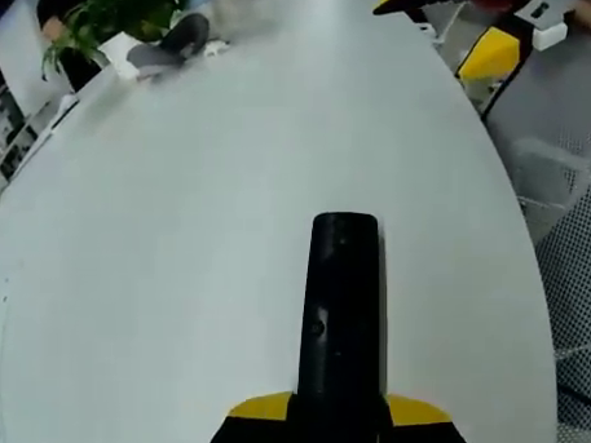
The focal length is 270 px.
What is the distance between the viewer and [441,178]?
0.181 m

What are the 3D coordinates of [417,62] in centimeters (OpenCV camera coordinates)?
(15.0, -22.1, 29.7)

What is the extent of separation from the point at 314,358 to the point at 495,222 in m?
0.152

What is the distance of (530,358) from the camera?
0.099 metres

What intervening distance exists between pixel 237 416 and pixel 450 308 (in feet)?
0.408

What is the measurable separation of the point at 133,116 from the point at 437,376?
46.0cm

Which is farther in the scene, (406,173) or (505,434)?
(406,173)

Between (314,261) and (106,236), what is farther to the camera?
(106,236)

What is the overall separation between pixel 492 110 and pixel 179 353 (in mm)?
335

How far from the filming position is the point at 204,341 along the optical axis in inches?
5.75

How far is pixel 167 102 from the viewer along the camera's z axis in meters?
0.331

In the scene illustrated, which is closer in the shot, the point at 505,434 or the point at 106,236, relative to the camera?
the point at 505,434

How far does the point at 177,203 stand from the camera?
211 mm

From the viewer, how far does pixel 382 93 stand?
0.836 feet

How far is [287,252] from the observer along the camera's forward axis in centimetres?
16.9

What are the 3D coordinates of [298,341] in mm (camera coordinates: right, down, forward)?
(0, 64, 138)

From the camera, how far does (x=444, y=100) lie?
0.787ft

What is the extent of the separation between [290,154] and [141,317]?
6.55 inches

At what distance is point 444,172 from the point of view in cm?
18.4

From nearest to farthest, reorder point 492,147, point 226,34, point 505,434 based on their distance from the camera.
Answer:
point 505,434 < point 492,147 < point 226,34

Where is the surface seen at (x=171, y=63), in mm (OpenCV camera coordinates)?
(-233, -286, 397)

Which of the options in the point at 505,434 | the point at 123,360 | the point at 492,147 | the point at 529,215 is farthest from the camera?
the point at 492,147

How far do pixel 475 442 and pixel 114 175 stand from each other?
39.1 cm
